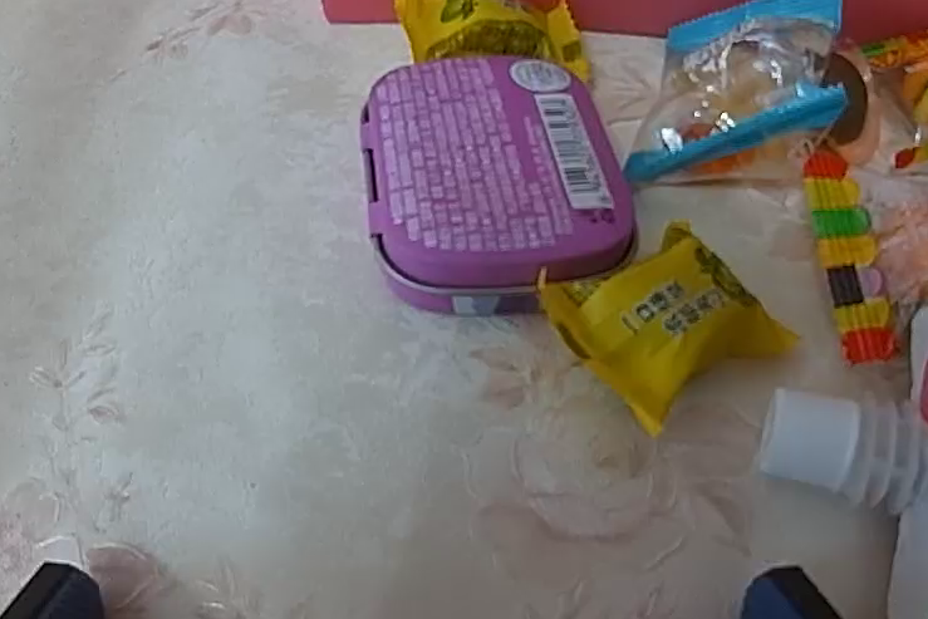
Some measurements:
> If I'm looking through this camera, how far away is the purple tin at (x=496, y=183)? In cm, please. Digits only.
13.6
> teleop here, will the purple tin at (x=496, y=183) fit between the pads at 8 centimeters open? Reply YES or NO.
YES
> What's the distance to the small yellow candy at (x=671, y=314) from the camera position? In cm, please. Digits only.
12.1
